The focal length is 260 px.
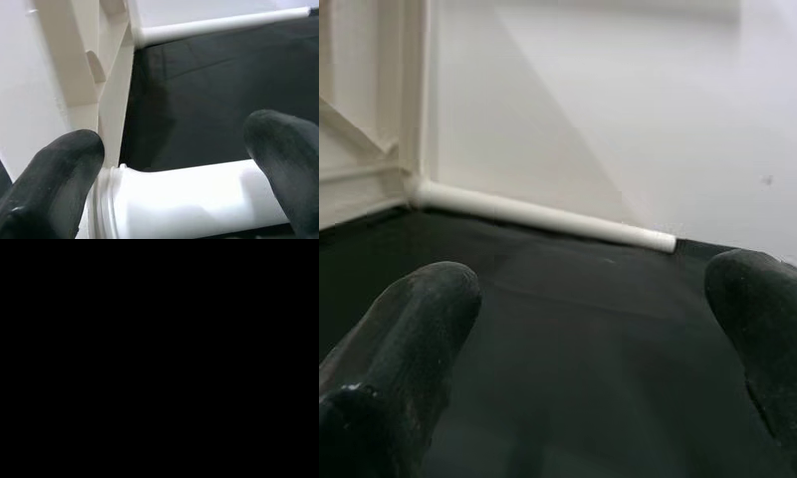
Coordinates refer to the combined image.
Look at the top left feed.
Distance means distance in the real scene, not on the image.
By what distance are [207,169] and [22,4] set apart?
0.109 metres

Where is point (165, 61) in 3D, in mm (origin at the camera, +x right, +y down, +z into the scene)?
(10, -104, 467)

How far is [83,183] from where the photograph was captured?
80 millimetres

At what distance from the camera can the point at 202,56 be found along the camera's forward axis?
0.466m

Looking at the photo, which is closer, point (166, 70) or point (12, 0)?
point (12, 0)

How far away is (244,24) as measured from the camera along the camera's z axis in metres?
0.588

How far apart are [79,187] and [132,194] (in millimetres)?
50

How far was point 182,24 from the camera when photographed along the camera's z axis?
0.573 metres

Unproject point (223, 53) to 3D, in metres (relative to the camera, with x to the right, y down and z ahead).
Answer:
(0.113, -0.117, 0.468)

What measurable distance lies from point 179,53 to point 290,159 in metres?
0.441

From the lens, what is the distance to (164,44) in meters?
0.555

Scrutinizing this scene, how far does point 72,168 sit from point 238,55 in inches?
16.79

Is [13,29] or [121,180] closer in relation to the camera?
[13,29]

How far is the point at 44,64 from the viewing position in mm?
94

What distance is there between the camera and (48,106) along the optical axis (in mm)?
100

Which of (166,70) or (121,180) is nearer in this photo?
(121,180)

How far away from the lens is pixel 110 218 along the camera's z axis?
0.370ft

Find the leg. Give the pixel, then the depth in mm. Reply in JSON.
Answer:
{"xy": [190, 203], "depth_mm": 123}
